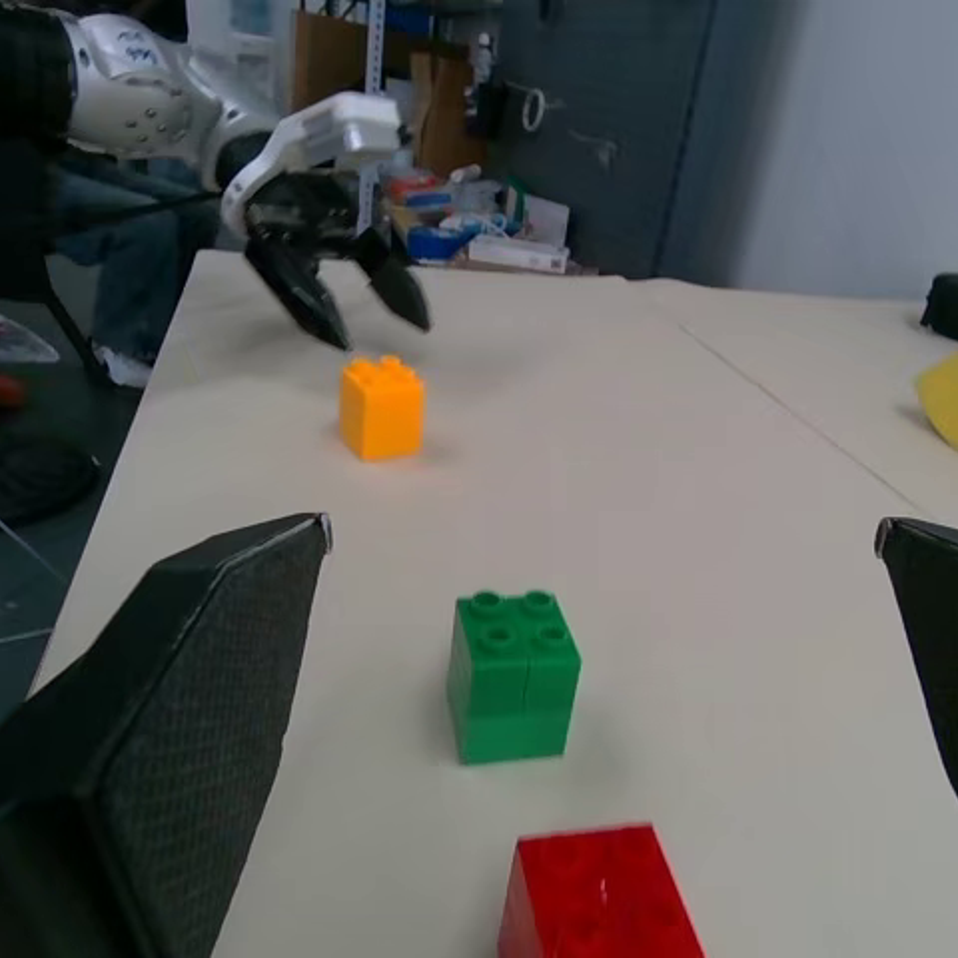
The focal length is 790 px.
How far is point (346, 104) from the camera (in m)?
0.365
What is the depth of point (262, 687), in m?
0.079
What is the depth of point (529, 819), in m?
0.209
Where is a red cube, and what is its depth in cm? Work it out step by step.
Position in the image: (595, 901)
Edges: (507, 891), (679, 891)
Apparent size = 679 − 507 = 172 px
Actual size ≈ 3.5 cm
Depth = focal length × actual size / apparent size = 790 × 3.5 / 172 = 16.1 cm
